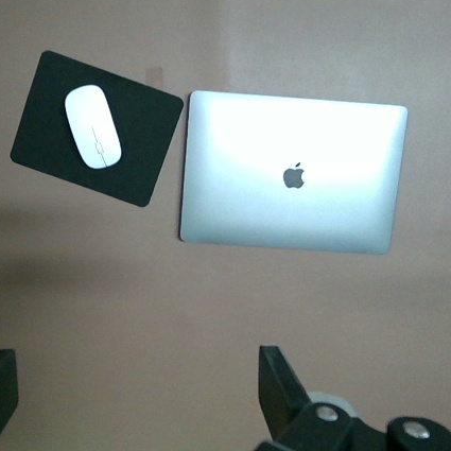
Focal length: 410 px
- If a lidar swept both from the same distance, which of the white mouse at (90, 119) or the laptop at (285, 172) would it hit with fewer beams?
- the white mouse
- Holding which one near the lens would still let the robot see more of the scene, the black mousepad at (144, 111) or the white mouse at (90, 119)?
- the white mouse
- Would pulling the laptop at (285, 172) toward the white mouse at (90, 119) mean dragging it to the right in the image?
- no
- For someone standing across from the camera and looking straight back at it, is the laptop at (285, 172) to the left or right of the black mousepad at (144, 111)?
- left
